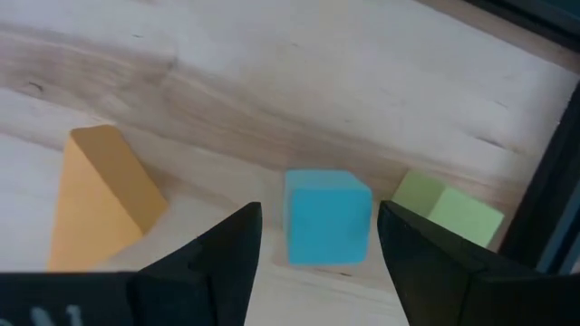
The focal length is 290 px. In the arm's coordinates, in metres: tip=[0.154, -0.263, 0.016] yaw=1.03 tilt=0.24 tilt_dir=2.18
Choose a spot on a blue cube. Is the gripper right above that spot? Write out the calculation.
Blue cube: at (326, 215)
Spot straight below the gripper: (322, 215)
Gap right in the picture ≈ -0.001 m
Gap up in the picture ≈ 0.003 m
Picture right, in the arm's axes = (cos(yaw), sin(yaw)) = (cos(1.03), sin(1.03)) = (0.515, 0.857)
Picture up, in the arm's axes = (-sin(yaw), cos(yaw)) = (-0.857, 0.515)
Move = gap right × picture right + gap up × picture up = -0.001 × (0.515, 0.857) + 0.003 × (-0.857, 0.515) = (-0.003, 0.001) m
Target = tip + move = (0.154, -0.263) + (-0.003, 0.001) = (0.151, -0.262) m
Distance to move = √((-0.003)² + 0.001²) = 0.003 m
Lined up (within 0.02 m)? 0.003 < 0.02, so yes
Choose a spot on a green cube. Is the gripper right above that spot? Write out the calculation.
Green cube: at (449, 207)
Spot straight below the gripper: (322, 215)
Gap right in the picture ≈ 0.047 m
Gap up in the picture ≈ 0.003 m
Picture right, in the arm's axes = (cos(yaw), sin(yaw)) = (cos(1.03), sin(1.03)) = (0.515, 0.857)
Picture up, in the arm's axes = (-sin(yaw), cos(yaw)) = (-0.857, 0.515)
Move = gap right × picture right + gap up × picture up = 0.047 × (0.515, 0.857) + 0.003 × (-0.857, 0.515) = (0.022, 0.042) m
Target = tip + move = (0.154, -0.263) + (0.022, 0.042) = (0.176, -0.221) m
Distance to move = √(0.022² + 0.042²) = 0.047 m
Lined up (within 0.02 m)? 0.047 ≥ 0.02, so no
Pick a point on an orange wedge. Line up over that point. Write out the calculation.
Orange wedge: at (102, 191)
Spot straight below the gripper: (322, 215)
Gap right in the picture ≈ -0.074 m
Gap up in the picture ≈ 0.011 m
Picture right, in the arm's axes = (cos(yaw), sin(yaw)) = (cos(1.03), sin(1.03)) = (0.515, 0.857)
Picture up, in the arm's axes = (-sin(yaw), cos(yaw)) = (-0.857, 0.515)
Move = gap right × picture right + gap up × picture up = -0.074 × (0.515, 0.857) + 0.011 × (-0.857, 0.515) = (-0.048, -0.058) m
Target = tip + move = (0.154, -0.263) + (-0.048, -0.058) = (0.106, -0.321) m
Distance to move = √((-0.048)² + (-0.058)²) = 0.075 m
Already lined up (within 0.02 m)? 0.075 ≥ 0.02, so no
